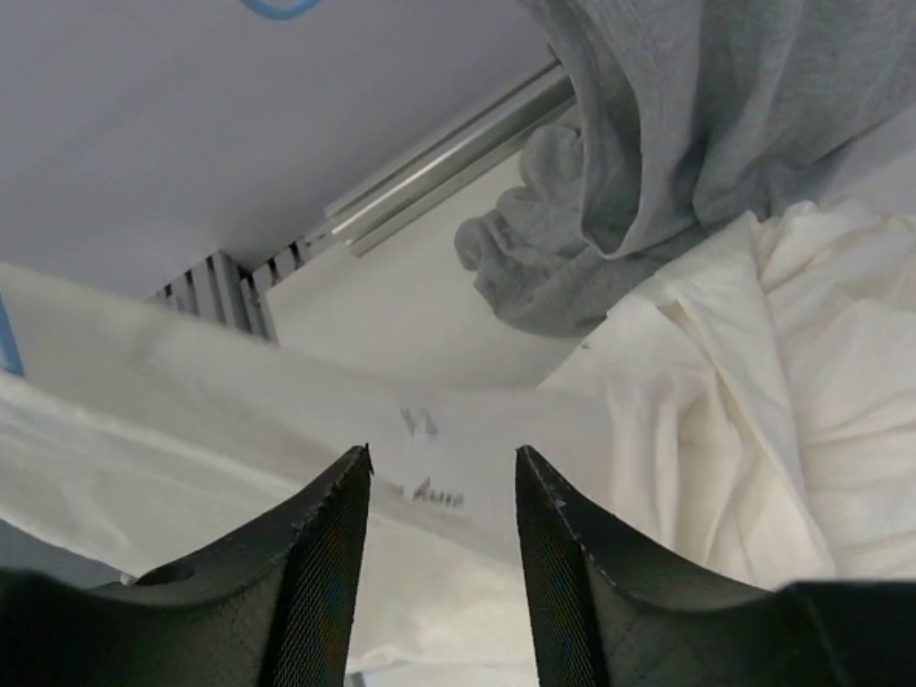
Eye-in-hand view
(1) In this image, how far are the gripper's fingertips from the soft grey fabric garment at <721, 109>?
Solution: Something like 27.8 cm.
